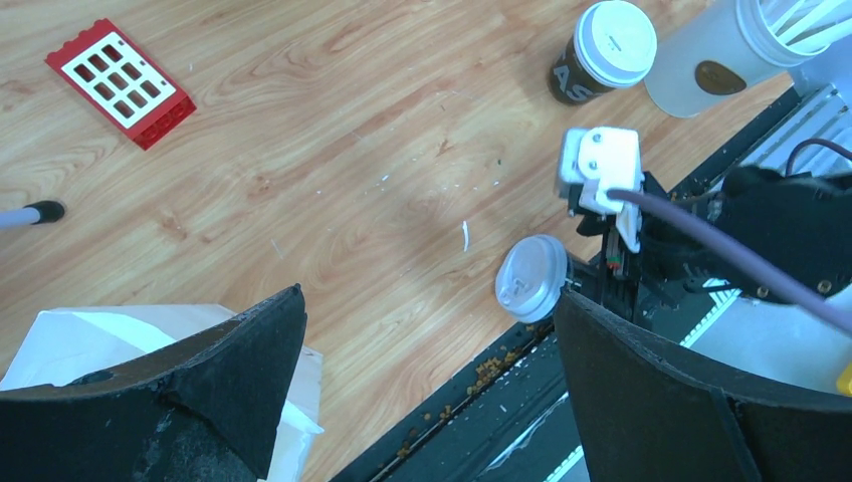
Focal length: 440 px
**Question:** Align with the white lid seen at (534, 270): left or right?
**Answer:** Right.

**Question:** Quick one: depth of the white lid seen at (534, 270)?
**Answer:** 0.423 m.

